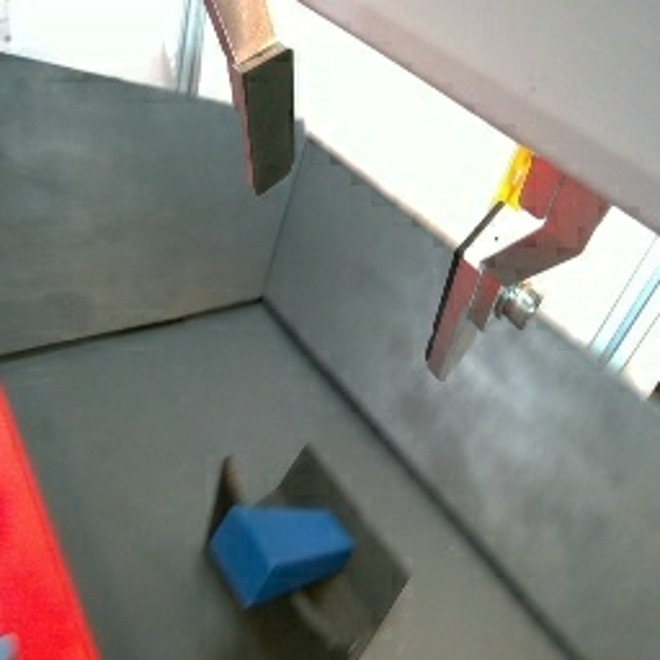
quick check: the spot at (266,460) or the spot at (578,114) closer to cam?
spot at (578,114)
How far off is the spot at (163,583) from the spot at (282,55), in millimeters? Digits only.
267
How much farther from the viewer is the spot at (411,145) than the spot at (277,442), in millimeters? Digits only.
212
